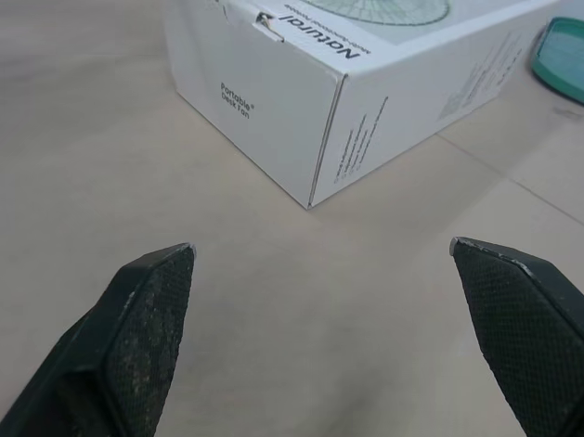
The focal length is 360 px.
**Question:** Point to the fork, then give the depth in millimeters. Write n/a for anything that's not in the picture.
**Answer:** n/a

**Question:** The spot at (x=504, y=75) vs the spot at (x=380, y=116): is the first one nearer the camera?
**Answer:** no

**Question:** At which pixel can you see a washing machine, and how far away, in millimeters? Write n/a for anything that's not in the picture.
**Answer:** n/a

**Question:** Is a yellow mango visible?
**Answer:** no

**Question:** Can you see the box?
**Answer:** yes

